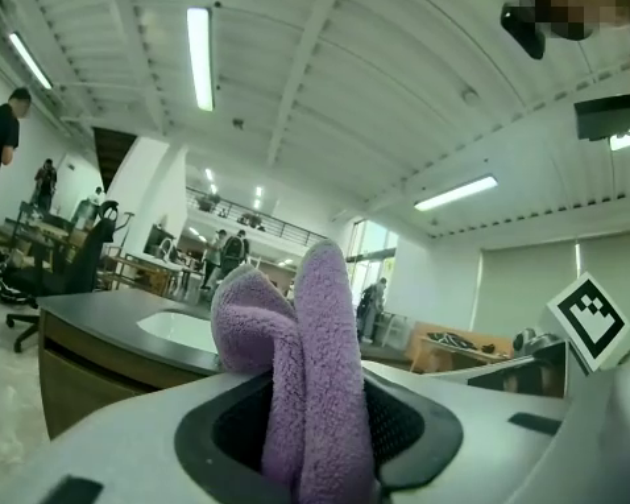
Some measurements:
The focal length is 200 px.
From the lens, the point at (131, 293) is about 1.9 ft away.
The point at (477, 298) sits 10.2 ft from the camera.
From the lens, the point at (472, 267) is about 10.9 ft away.
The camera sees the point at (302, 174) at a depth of 11.2 ft.
